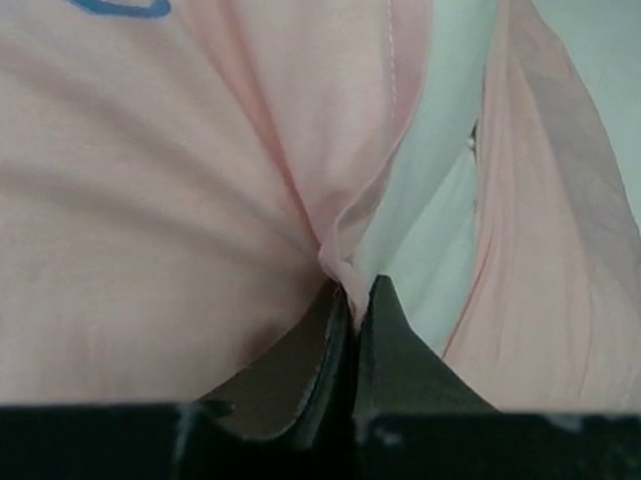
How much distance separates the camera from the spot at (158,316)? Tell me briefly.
The spot at (158,316) sits about 22.7 cm away.
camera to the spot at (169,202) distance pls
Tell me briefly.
Roughly 23.1 cm.
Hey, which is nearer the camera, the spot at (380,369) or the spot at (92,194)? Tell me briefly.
The nearer one is the spot at (380,369).
